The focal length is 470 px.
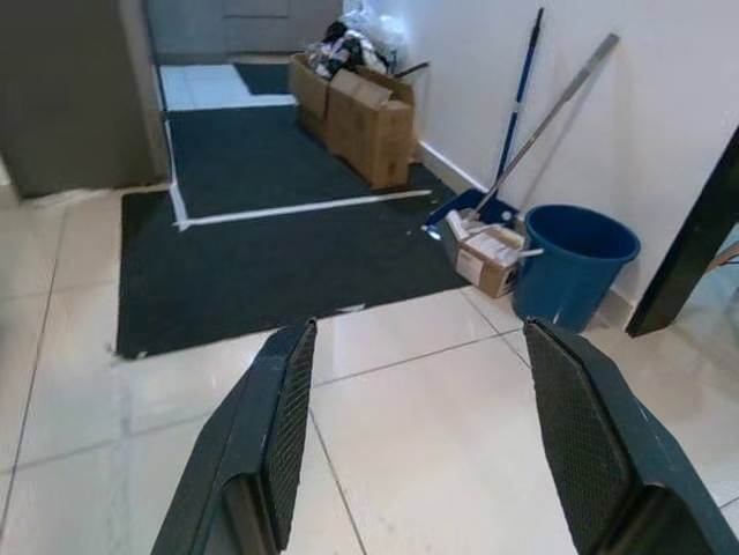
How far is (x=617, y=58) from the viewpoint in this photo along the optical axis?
1.182 metres

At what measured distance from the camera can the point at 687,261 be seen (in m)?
1.164

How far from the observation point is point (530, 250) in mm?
1211

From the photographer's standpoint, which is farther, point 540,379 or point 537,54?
point 537,54

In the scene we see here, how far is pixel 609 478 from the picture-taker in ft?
0.232

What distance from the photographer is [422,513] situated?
0.868 metres

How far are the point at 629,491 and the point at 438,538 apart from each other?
0.891m

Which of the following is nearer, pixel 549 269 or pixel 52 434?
pixel 52 434

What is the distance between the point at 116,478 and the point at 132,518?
92 mm

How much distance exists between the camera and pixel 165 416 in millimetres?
990

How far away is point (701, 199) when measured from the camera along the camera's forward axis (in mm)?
1071

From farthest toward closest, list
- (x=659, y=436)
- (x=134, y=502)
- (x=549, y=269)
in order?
(x=549, y=269), (x=134, y=502), (x=659, y=436)

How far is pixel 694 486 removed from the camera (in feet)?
0.217

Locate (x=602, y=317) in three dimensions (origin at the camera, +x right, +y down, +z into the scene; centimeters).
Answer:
(66.4, 12.2, 134.0)

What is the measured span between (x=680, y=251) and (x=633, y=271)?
0.146 m

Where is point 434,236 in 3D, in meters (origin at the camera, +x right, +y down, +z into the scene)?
(0.224, -0.131, 1.627)

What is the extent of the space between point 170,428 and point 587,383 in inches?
41.09

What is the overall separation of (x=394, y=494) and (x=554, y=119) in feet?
3.762

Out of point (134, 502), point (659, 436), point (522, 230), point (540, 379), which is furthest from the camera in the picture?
point (522, 230)

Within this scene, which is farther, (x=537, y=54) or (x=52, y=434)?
(x=537, y=54)

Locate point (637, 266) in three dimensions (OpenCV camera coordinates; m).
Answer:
(0.717, -0.021, 1.253)

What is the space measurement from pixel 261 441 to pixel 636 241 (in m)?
1.317

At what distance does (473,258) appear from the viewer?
137.1 cm
